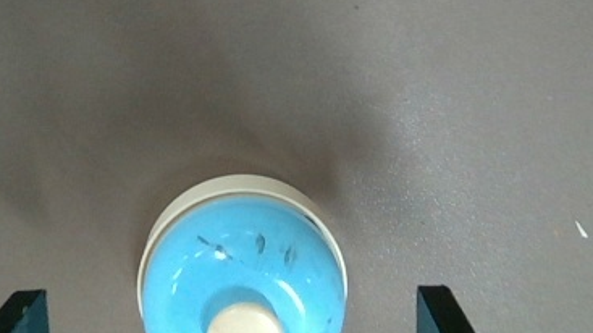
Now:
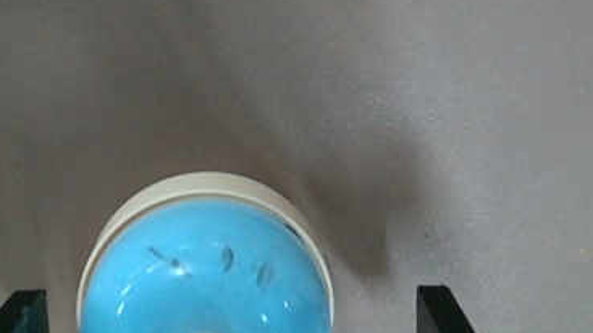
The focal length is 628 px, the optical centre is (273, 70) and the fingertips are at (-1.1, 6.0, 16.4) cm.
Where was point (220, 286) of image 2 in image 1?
[255, 265]
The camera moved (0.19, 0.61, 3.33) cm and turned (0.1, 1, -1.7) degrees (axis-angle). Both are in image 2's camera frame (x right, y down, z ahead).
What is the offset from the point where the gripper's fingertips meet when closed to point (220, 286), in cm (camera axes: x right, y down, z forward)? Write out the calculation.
In image 1: (255, 265)
Lens distortion: small
Without the rotation = (255, 265) rotated by (-0.1, -1, 1.7) degrees = (238, 266)
Parallax in y = 266 − 286 = -20 px
Pixels from centre = 266 − 70 = 196 px
Depth = (focal length × move down − pixels from centre × move ahead) / parallax = (628 × 0.61 − 196 × 3.33) / (-20) = (383.08 − 652.68) / (-20) = -269.6 / (-20) = 13.5 cm
Right of the camera = (x − centre x) × depth / focal length = (220 − 273) × 13.5 / 628 = -1.1 cm
Down from the camera = (y − centre y) × depth / focal length = (286 − 70) × 13.5 / 628 = 4.6 cm
Offset = (right, down, depth) − fingertips = (-1.1, 4.6, 13.5) − (-1.1, 6.0, 16.4) = (0.0, -1.4, -2.9) cm
Between the fingers? maybe
